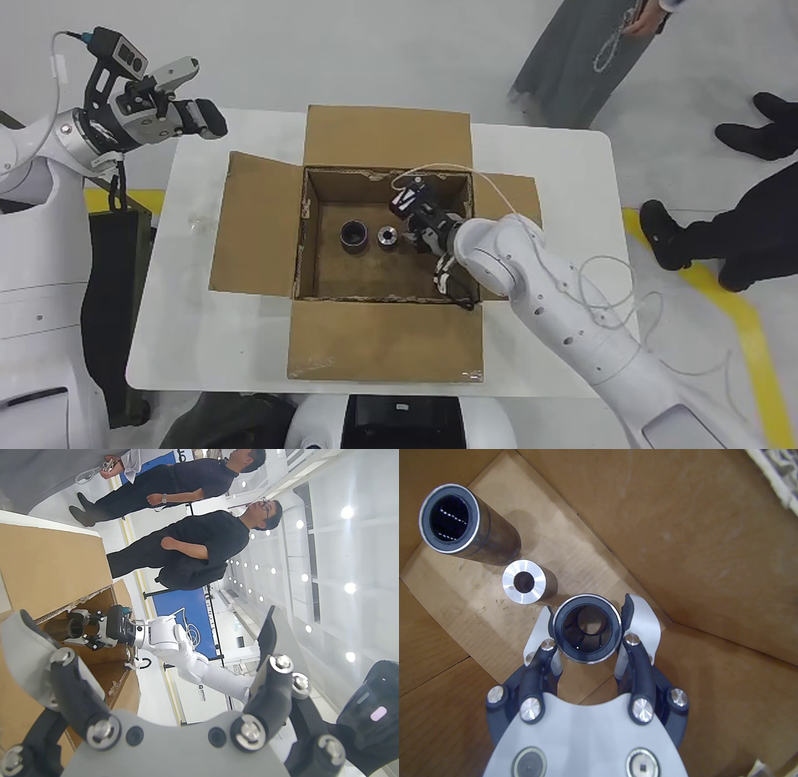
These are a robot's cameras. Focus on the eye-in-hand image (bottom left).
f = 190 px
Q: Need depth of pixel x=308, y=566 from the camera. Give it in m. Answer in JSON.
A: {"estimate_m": 5.12}
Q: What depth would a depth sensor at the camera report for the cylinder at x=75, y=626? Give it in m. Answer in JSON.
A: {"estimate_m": 0.42}
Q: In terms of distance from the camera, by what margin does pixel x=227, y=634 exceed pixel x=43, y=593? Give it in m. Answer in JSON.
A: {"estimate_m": 5.84}
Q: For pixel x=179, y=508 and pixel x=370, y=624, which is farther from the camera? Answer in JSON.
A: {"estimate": "pixel x=370, y=624"}
